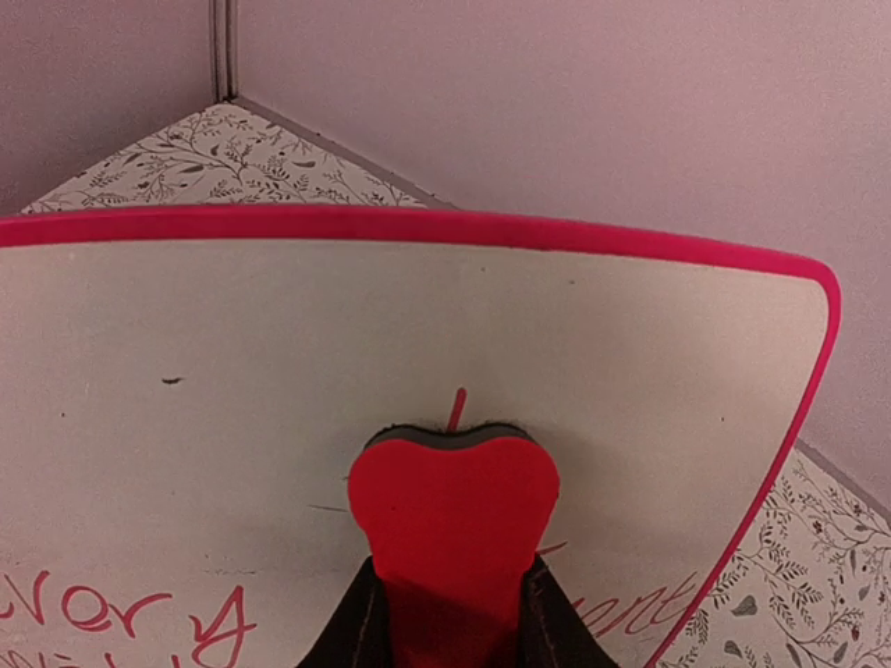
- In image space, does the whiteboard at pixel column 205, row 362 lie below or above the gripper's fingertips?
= above
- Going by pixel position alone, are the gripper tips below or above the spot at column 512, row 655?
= above
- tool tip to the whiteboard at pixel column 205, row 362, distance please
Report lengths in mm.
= 67
